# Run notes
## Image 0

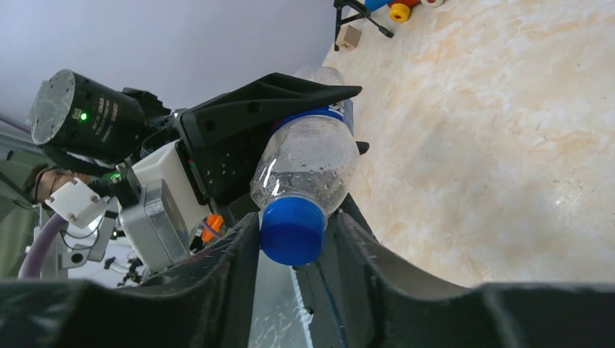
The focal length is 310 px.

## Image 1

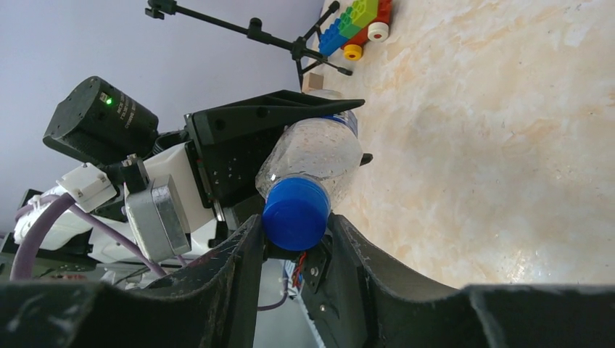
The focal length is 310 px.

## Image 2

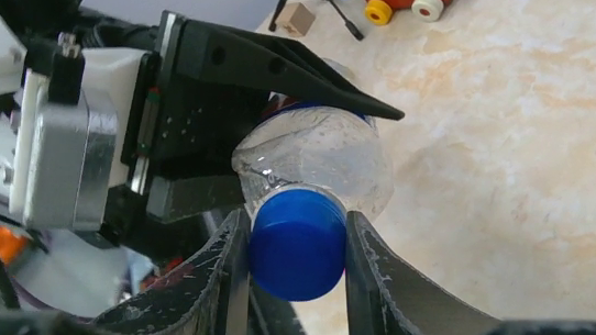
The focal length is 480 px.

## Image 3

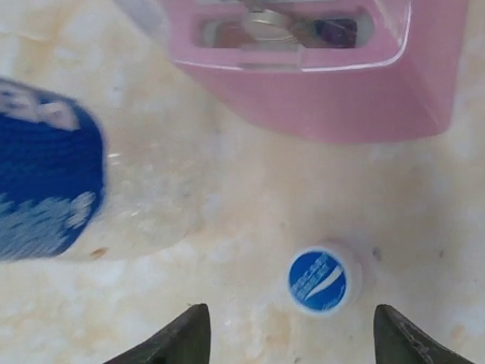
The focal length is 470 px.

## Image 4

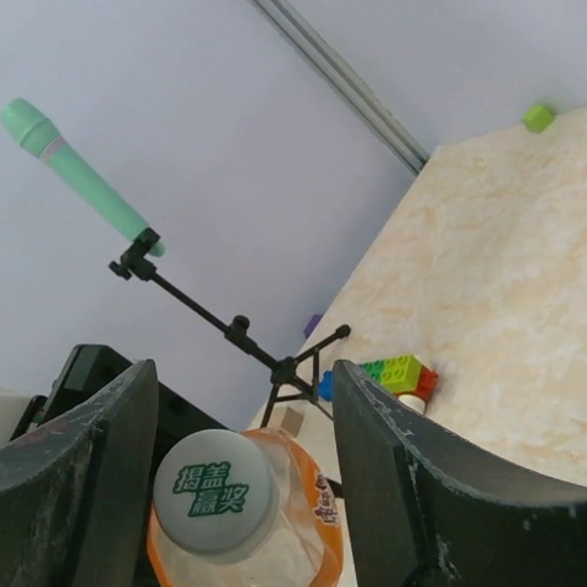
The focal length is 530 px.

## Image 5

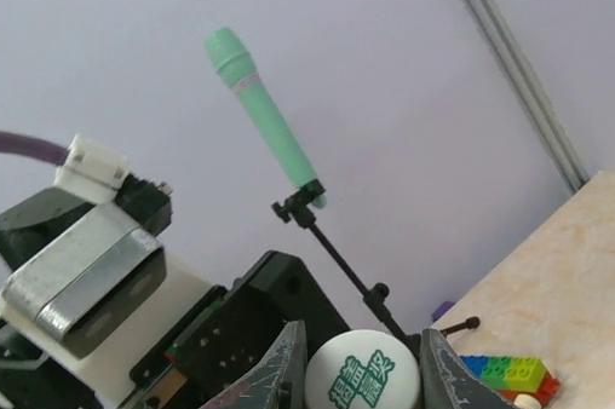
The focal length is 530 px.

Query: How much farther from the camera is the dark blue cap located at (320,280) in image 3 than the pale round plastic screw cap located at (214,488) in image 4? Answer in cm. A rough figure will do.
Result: 6 centimetres
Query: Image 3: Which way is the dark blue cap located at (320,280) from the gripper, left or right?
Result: right
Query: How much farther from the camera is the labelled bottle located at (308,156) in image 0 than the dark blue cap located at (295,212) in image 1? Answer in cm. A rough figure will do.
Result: 4 centimetres
